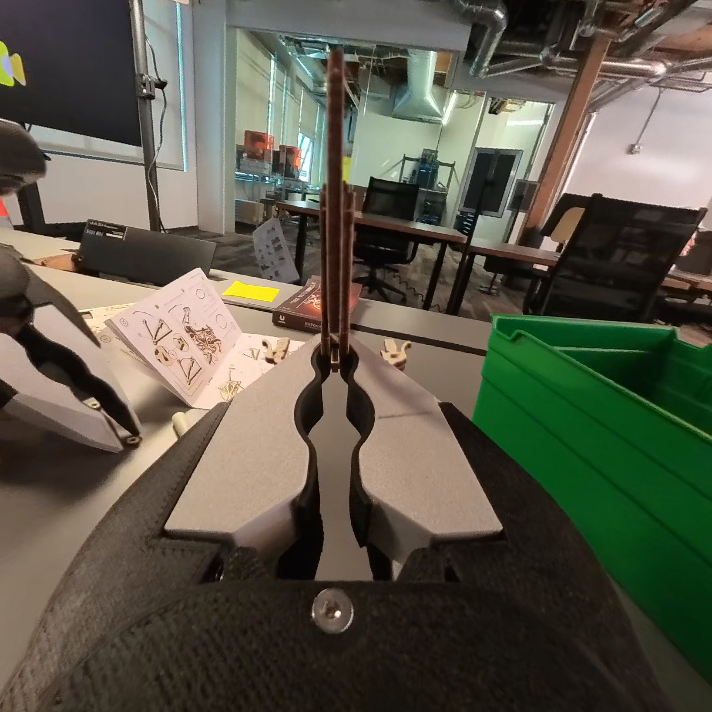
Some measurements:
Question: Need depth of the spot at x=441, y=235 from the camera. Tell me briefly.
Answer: The camera is 86.7 in from the spot at x=441, y=235.

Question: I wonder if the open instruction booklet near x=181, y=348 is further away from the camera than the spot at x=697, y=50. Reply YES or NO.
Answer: NO

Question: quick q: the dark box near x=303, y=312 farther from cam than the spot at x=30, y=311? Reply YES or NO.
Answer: YES

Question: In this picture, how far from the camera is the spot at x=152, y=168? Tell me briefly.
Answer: Depth: 28.2 in.

